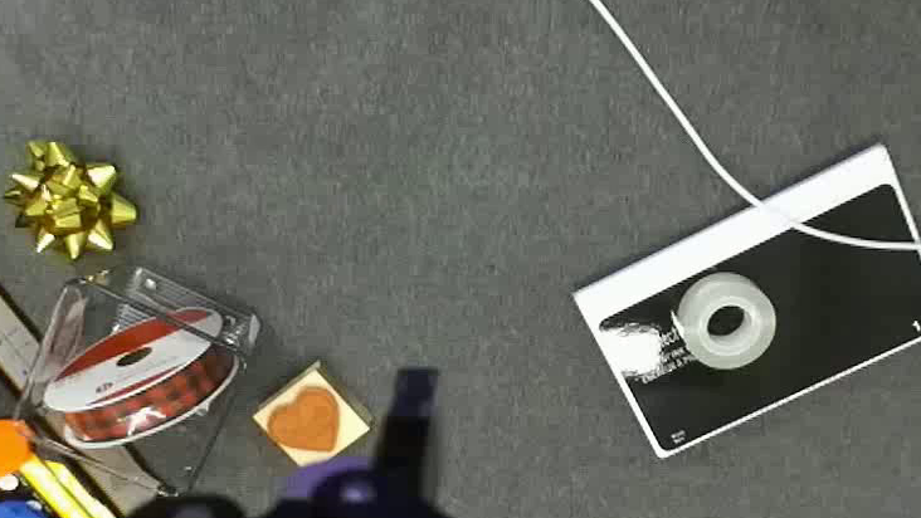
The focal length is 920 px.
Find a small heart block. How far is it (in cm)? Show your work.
Pixel: (313, 414)
Edge pixels: (281, 388), (341, 452)
Size in the image = √((341 − 281)² + (452 − 388)²) = 88 px
Actual size ≈ 5.3 cm
Distance from the camera = focal length × actual size ÷ size in the image = 920 × 5.3 ÷ 88 = 55.4 cm
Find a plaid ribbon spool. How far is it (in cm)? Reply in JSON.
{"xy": [144, 386], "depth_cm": 46.8}
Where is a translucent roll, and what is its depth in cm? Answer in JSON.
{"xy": [754, 333], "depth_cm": 53.8}
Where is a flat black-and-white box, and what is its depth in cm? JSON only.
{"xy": [832, 312], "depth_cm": 54.8}
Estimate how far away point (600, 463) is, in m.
0.592
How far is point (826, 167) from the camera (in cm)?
53.2
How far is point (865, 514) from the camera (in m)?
0.603
